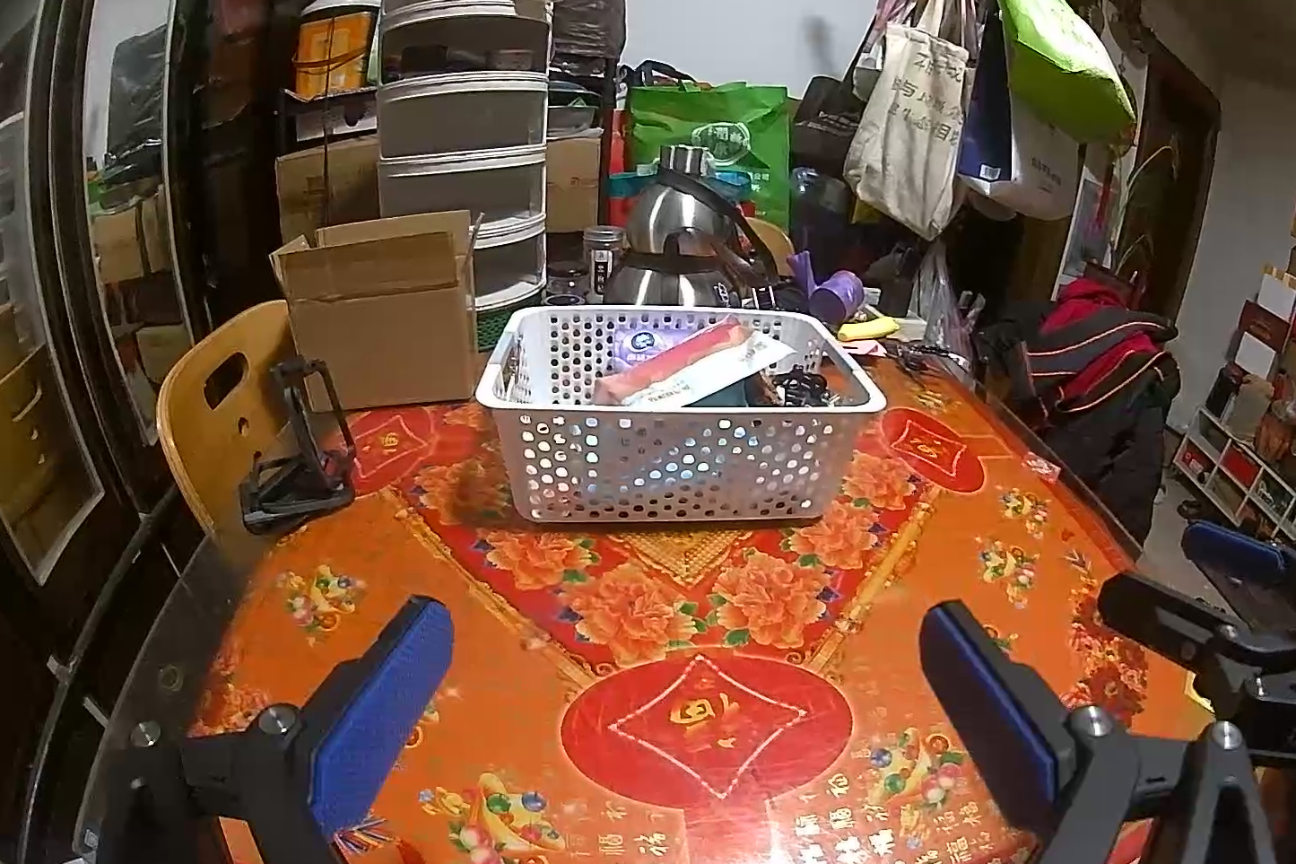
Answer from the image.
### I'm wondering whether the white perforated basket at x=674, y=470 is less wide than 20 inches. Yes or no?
Yes.

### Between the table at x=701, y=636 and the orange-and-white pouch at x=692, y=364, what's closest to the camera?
The table.

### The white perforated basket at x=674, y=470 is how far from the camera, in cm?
~40.4 centimetres.

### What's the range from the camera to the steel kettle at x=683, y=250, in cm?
~58.4 centimetres.

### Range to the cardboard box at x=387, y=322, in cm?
~52.0 centimetres.

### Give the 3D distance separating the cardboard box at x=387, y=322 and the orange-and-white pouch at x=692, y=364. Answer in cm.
~34.5 centimetres.

